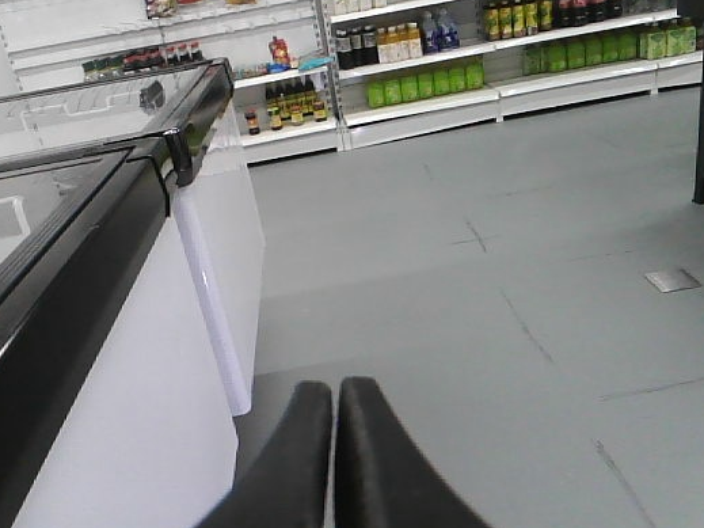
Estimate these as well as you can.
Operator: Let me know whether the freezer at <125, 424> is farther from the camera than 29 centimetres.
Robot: Yep.
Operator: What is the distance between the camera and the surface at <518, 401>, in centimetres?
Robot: About 160.7 centimetres.
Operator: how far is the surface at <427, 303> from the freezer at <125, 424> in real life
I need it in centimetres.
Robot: About 155.8 centimetres.
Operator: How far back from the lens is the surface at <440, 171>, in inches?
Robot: About 128.6 inches.
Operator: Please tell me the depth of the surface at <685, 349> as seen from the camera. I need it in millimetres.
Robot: About 1690 millimetres.
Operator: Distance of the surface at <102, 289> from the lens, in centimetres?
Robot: About 58.2 centimetres.
